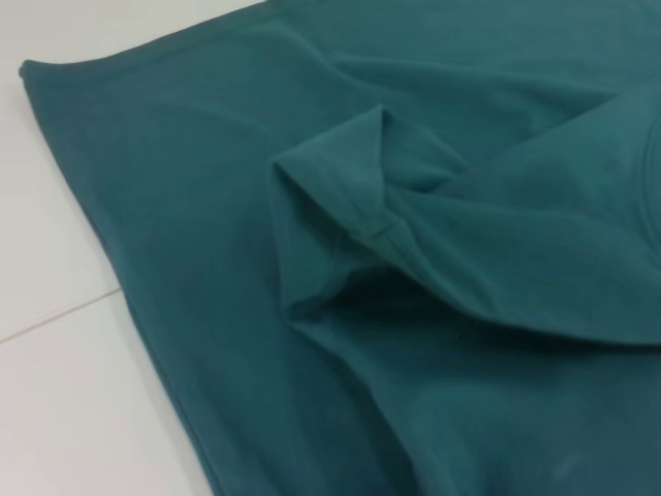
<question>The shirt at pixel (207, 207) — depth?</question>
<answer>Around 31.9 centimetres</answer>
<question>The surface at (529, 39) — depth?</question>
<answer>Around 39.6 centimetres</answer>
<question>The surface at (516, 81) — depth?</question>
<answer>Around 36.7 centimetres</answer>
<question>The surface at (221, 353) — depth?</question>
<answer>Around 26.0 centimetres</answer>
<question>The surface at (525, 21) — depth?</question>
<answer>Around 41.1 centimetres</answer>
<question>The surface at (66, 288) — depth?</question>
<answer>Around 29.3 centimetres</answer>
<question>what is distance of the surface at (646, 461) to the camera</question>
<answer>Around 21.2 centimetres</answer>
